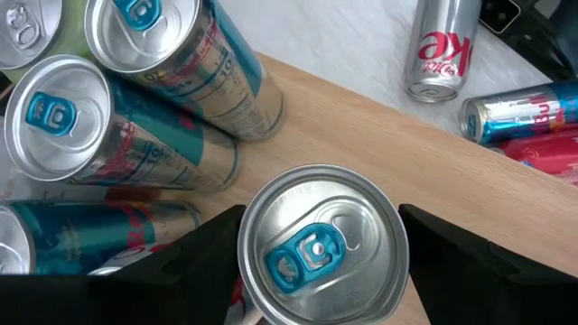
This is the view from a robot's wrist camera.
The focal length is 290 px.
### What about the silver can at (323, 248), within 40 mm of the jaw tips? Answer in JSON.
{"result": true}

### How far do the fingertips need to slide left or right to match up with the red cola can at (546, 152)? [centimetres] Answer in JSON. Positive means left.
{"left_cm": -22.6}

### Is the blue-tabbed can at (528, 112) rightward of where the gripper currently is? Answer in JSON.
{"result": true}

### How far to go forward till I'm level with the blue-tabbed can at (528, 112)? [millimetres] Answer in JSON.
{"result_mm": 190}

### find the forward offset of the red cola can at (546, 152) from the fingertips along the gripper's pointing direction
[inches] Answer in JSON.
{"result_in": 6.3}

